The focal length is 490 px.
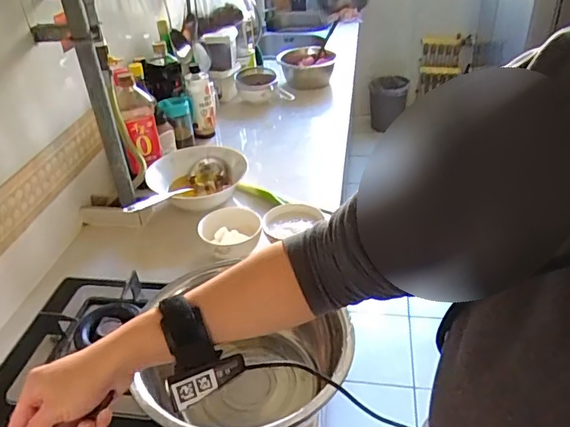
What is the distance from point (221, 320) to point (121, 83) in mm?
847

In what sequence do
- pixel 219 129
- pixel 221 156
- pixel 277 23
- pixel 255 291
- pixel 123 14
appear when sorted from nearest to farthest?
1. pixel 255 291
2. pixel 221 156
3. pixel 123 14
4. pixel 219 129
5. pixel 277 23

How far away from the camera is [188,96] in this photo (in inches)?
53.16

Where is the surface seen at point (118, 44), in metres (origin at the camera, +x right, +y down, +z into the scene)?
(-0.534, -0.541, 1.571)

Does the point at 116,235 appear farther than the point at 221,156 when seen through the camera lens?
No

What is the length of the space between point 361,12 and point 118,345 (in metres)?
2.316

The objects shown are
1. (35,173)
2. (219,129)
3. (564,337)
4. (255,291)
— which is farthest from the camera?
(219,129)

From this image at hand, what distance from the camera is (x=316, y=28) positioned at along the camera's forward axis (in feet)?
7.561

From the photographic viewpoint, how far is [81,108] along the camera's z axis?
3.846ft

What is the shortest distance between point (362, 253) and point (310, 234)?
0.081 m

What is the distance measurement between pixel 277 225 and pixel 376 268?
617mm

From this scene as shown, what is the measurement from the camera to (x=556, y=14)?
1.746 metres

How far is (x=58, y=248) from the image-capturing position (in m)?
1.032

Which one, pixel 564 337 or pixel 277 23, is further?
pixel 277 23

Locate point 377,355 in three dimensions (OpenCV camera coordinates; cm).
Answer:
(30.1, 46.3, 159.5)

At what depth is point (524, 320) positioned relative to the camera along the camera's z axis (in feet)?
0.757

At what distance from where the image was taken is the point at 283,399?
0.736 meters

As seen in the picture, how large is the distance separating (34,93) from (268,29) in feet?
4.734

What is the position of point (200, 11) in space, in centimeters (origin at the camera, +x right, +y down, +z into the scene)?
(-25.8, -61.6, 149.3)

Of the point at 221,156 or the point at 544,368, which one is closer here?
the point at 544,368

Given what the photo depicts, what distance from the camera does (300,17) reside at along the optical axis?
2.324m

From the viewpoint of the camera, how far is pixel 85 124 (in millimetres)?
1111

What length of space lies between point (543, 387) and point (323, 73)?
155.5 centimetres
